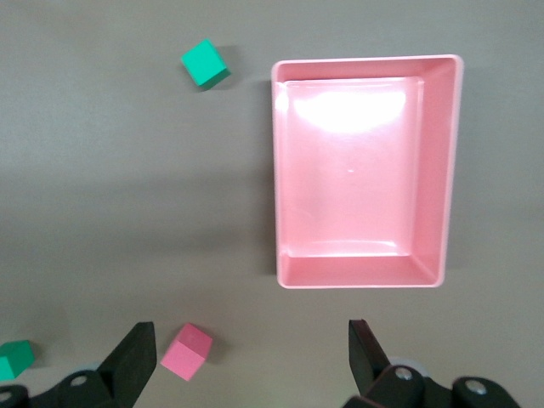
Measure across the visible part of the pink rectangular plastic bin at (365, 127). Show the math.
Real span ≈ 33.0 cm
Edges: (366, 59), (372, 286)
Apparent span = √((372 - 366)² + (286 - 59)²) = 227 px
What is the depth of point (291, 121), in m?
0.542
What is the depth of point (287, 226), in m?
0.584
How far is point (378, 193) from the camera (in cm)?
55.9
